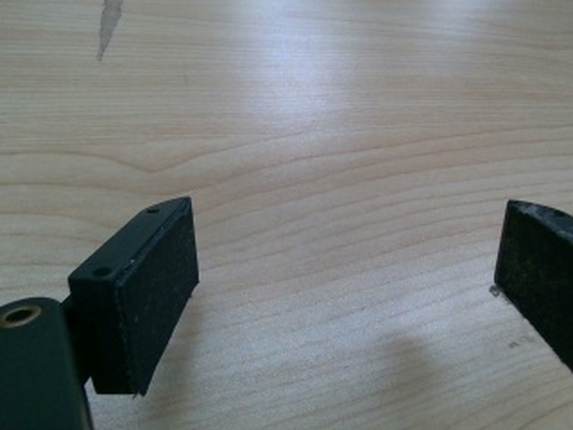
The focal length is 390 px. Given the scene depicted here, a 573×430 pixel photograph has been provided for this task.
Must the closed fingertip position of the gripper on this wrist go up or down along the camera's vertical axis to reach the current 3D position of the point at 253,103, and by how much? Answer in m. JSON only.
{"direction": "up", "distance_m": 0.049}

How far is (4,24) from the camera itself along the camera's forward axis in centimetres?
17.6

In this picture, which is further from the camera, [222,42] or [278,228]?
[222,42]

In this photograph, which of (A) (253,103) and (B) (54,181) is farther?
(A) (253,103)

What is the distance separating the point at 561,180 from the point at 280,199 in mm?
124

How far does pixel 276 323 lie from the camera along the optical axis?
11.2cm

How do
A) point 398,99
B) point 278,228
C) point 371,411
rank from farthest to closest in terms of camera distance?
point 398,99
point 278,228
point 371,411

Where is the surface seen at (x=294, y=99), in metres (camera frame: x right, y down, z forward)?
(0.004, -0.050, 0.170)

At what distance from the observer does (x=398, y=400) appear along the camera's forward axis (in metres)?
0.103

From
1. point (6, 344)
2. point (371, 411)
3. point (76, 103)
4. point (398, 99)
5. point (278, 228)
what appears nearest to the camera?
point (6, 344)

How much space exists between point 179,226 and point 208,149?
0.068 metres

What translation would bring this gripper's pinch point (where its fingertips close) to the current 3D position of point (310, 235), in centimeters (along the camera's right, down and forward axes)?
(-0.8, 0.5, 1.9)

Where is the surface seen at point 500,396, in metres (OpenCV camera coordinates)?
(0.061, 0.052, 0.106)

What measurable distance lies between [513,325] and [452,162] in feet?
0.230

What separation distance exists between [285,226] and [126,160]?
2.41 inches

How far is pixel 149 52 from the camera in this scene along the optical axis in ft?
0.578

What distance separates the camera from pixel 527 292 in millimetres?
82

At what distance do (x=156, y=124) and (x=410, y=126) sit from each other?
10.6 centimetres

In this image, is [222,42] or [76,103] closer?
[76,103]

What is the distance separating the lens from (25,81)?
157mm

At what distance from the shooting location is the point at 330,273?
0.403ft

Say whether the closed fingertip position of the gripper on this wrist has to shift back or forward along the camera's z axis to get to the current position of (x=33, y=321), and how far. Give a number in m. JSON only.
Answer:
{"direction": "back", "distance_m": 0.051}

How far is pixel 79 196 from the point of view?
0.129 meters

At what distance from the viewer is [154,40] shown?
0.599ft

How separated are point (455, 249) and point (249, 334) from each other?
0.077 m

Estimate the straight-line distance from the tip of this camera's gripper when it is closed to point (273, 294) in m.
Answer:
0.030

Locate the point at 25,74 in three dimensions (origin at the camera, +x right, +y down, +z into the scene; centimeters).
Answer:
(-10.3, -5.6, 15.9)
